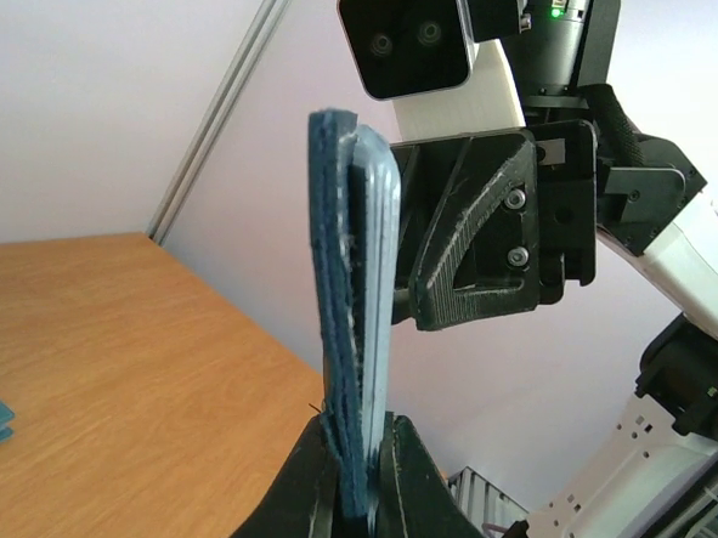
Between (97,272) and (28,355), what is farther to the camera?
(97,272)

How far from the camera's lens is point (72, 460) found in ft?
1.423

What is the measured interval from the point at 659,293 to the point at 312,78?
0.648m

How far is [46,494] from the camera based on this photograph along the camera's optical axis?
1.301ft

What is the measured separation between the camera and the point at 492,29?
0.533 ft

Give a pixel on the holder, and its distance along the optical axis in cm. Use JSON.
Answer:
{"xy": [348, 289], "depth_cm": 6.5}

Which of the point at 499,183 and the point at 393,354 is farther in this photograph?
the point at 393,354

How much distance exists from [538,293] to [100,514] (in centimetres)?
42.5

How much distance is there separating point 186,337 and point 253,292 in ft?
0.693

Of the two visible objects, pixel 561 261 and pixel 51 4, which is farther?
pixel 51 4

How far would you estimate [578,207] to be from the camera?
0.184 metres

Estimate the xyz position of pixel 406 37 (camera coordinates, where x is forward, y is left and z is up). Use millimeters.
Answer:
(168, -17, 82)

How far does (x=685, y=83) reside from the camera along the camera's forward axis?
2.142 feet

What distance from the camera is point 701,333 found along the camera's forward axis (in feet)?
1.369

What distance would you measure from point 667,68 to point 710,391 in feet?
1.578

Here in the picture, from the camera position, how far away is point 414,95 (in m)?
0.182

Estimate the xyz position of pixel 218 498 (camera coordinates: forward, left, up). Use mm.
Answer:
(489, 147, -239)

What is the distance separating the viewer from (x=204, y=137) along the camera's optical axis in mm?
855
